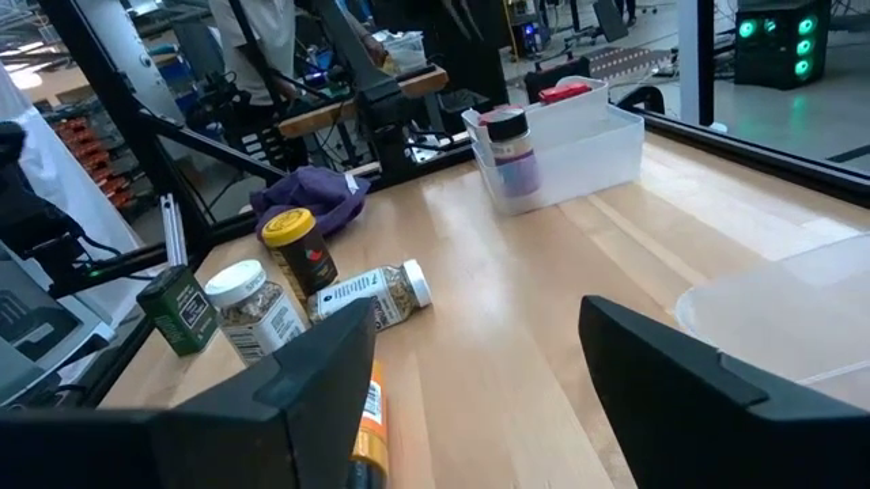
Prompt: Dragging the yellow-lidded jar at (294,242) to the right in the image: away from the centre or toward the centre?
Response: Toward the centre

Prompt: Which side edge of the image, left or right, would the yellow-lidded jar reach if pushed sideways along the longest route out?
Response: Right

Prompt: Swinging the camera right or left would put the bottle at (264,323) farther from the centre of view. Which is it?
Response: Right

